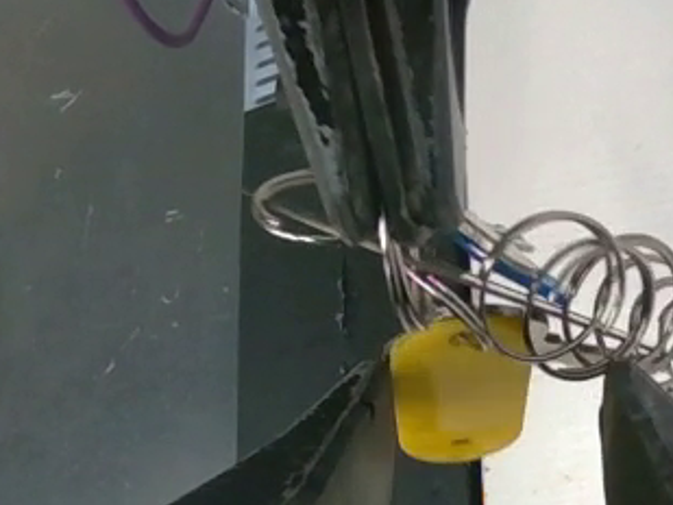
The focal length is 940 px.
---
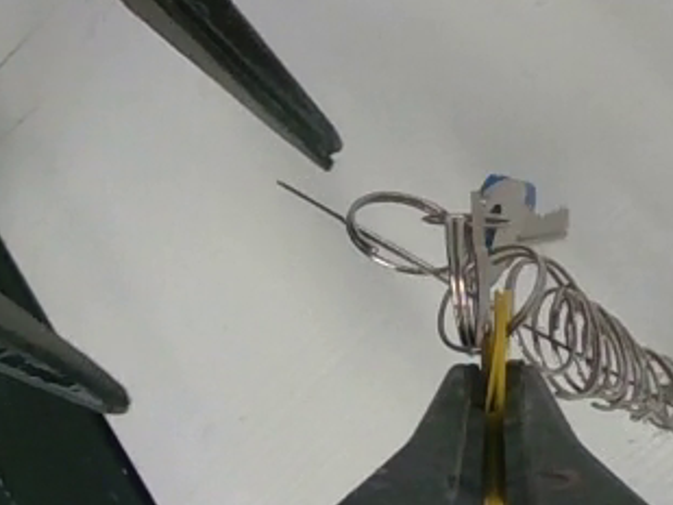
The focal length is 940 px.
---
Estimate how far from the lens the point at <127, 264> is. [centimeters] Around 52.6 cm.
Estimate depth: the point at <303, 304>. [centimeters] Around 47.2 cm.
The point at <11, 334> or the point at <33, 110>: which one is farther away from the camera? The point at <33, 110>.
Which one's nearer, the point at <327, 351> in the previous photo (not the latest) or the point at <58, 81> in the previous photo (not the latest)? The point at <327, 351> in the previous photo (not the latest).
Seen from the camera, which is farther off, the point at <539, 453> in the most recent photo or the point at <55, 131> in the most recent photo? The point at <55, 131> in the most recent photo.
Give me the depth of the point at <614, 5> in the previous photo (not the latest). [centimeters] Around 40.1 cm.
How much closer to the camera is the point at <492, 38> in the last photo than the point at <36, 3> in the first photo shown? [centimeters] 23.7 cm.
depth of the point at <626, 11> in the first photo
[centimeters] Around 39.7 cm.
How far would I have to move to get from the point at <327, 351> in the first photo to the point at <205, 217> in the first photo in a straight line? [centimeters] Around 12.1 cm.
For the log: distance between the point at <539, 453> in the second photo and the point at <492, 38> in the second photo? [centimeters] Around 37.7 cm.
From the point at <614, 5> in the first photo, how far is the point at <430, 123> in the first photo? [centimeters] Around 33.4 cm.
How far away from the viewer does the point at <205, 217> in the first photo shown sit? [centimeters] Around 53.0 cm.
